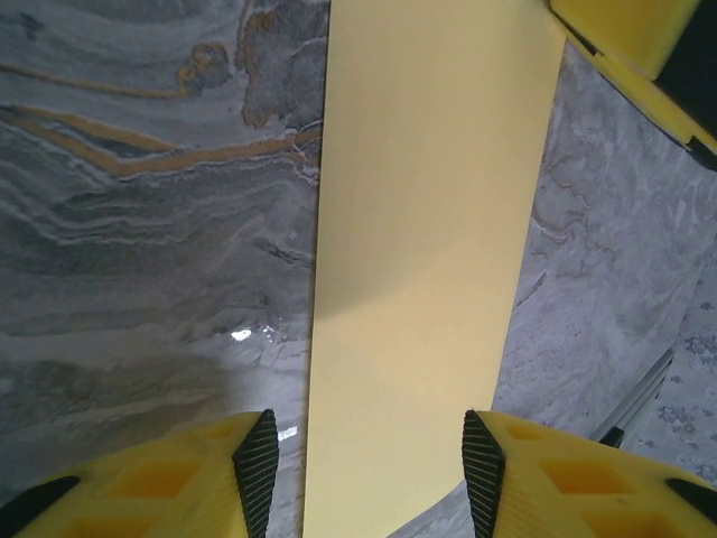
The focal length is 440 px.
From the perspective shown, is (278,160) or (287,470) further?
(287,470)

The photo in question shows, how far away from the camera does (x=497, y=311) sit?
17.4cm

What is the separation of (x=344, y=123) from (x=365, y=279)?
0.039m

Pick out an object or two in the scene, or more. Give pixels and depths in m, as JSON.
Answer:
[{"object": "strip", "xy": [431, 224], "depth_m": 0.125}]

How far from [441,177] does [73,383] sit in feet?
0.314

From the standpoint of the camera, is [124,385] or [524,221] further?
[524,221]

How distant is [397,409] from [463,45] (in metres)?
0.109

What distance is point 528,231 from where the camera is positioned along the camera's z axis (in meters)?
0.169

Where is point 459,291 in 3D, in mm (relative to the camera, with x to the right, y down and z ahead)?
(32, 7, 147)

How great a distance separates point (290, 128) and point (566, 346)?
223 millimetres

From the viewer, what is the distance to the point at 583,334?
0.872ft

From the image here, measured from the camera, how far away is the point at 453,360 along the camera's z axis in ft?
0.526

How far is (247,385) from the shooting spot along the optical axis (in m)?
0.097

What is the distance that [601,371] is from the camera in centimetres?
33.3

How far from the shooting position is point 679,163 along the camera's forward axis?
29.0cm

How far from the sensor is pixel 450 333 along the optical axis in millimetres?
153

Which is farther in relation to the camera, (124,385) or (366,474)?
(366,474)

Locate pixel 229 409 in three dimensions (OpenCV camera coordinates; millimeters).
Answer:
(-30, 31, 96)
